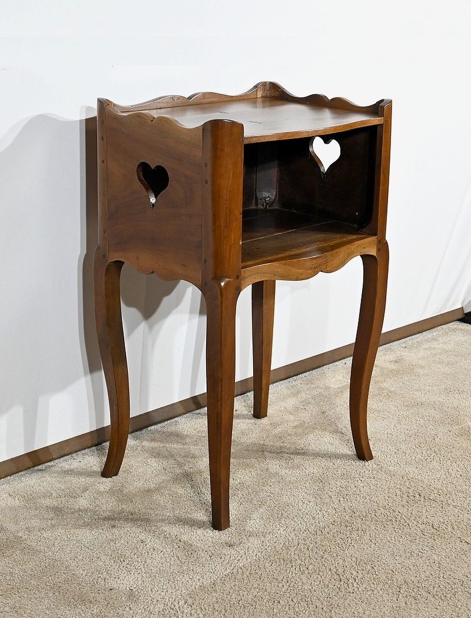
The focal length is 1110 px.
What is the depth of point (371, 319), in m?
2.067
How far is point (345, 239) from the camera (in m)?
1.959
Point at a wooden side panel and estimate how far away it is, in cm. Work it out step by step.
Position in the image: (134, 205)
Edge pixels: (140, 114), (168, 279)
Apparent size = √((168 - 140)² + (279 - 114)²) = 167 px
Actual size ≈ 27.3 cm
Distance from the camera = focal length · actual size / apparent size = 1110 · 27.3 / 167 = 181.5 cm
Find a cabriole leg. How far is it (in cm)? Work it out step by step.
Position in the image: (112, 356)
Edge pixels: (99, 247), (118, 471)
Apparent size = √((118 - 99)² + (471 - 247)²) = 225 px
Actual size ≈ 40.8 cm
Distance from the camera = focal length · actual size / apparent size = 1110 · 40.8 / 225 = 201.3 cm
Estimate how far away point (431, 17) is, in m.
2.516
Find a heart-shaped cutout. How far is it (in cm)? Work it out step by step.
Position in the image: (152, 180)
Edge pixels: (145, 161), (154, 205)
Apparent size = √((154 - 145)² + (205 - 161)²) = 45 px
Actual size ≈ 8.1 cm
Distance from the camera = focal length · actual size / apparent size = 1110 · 8.1 / 45 = 199.8 cm
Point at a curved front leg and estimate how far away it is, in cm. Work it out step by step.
Position in the image: (221, 391)
Edge pixels: (219, 530), (221, 279)
Apparent size = √((221 - 219)² + (530 - 279)²) = 251 px
Actual size ≈ 41.4 cm
Distance from the camera = focal length · actual size / apparent size = 1110 · 41.4 / 251 = 183.1 cm
